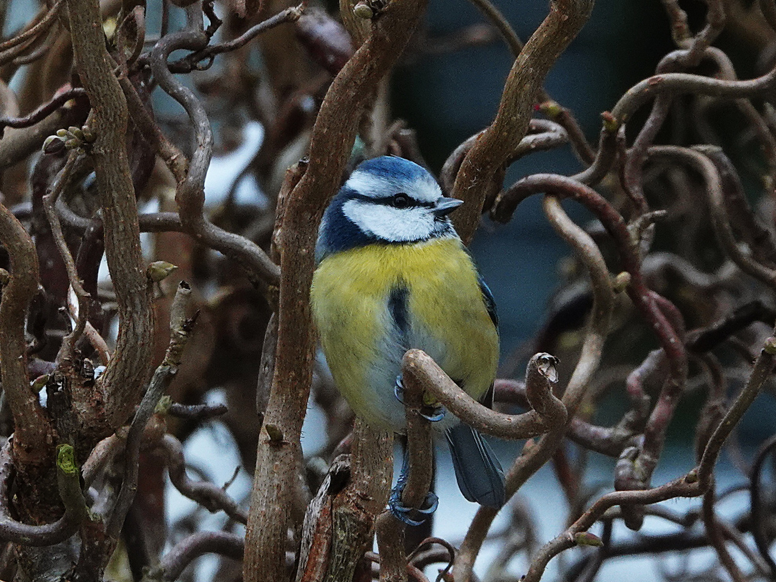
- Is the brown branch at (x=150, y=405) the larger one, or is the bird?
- The bird.
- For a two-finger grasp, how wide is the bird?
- 5.4 cm.
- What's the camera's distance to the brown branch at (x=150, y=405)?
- 43.7 cm.
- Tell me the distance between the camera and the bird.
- 49.2 cm.
